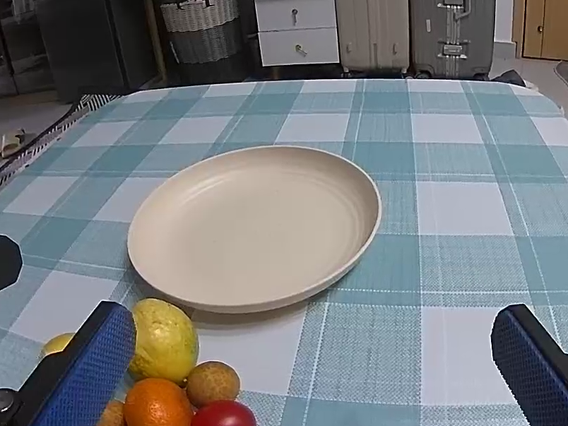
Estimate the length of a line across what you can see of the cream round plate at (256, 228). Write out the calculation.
Physical size ≈ 19.3 cm
Edges: (129, 256), (380, 203)
Size in the image = sqrt((380 - 129)^2 + (256 - 203)^2) = 257 px
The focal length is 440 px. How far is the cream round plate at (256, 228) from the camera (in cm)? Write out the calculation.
Distance from the camera = focal length * physical size / size in the image = 440 * 19.3 / 257 = 33.0 cm
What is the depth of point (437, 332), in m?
0.25
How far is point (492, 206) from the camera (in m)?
0.34
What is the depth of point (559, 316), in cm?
24.1
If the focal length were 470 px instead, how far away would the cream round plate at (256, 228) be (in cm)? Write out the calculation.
Distance from the camera = focal length * physical size / size in the image = 470 * 19.3 / 257 = 35.3 cm
